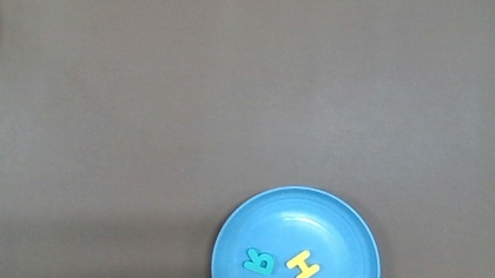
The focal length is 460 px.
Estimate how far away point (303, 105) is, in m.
0.559
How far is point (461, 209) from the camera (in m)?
0.546
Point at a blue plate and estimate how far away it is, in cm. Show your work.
Position in the image: (295, 270)
Endpoints: (212, 269), (380, 269)
Apparent span = 380 - 212 = 168 px
True span ≈ 19.6 cm
Depth = focal length · true span / apparent span = 460 · 19.6 / 168 = 53.7 cm
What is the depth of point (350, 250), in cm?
54.6
